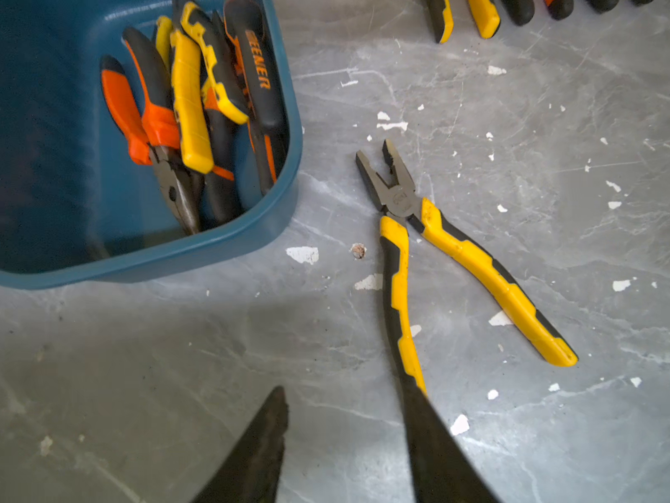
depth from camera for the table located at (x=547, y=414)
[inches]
Measured from the camera, the table located at (x=547, y=414) is 6.4 in away.
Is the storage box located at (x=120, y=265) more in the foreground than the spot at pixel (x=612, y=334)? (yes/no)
yes
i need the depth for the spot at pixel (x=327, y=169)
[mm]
The range from the camera to the spot at pixel (x=327, y=169) is 203 mm.
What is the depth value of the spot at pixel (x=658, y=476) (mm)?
Looking through the camera, the spot at pixel (x=658, y=476) is about 154 mm away.
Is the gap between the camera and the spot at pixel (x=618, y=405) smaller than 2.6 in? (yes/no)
no
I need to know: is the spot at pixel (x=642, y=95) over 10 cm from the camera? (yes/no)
yes
